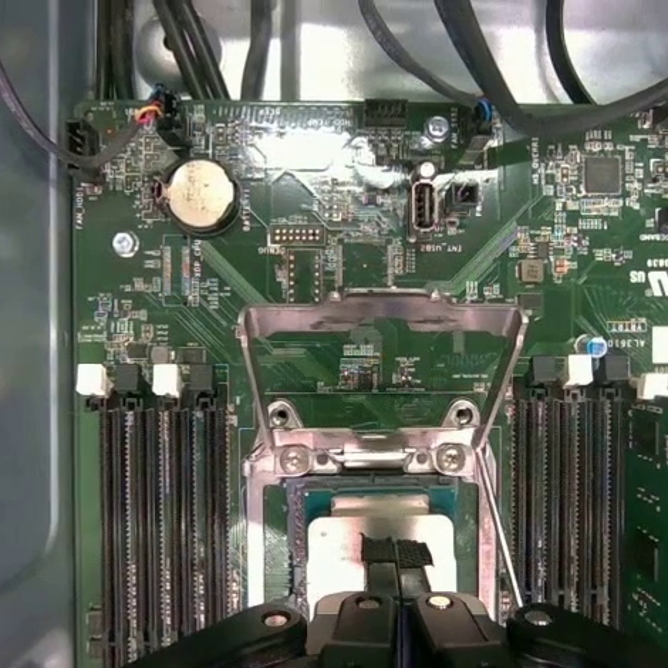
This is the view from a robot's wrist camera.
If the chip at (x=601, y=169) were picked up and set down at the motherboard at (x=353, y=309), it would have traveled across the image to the left.
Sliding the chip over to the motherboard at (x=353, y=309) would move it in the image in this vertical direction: down.
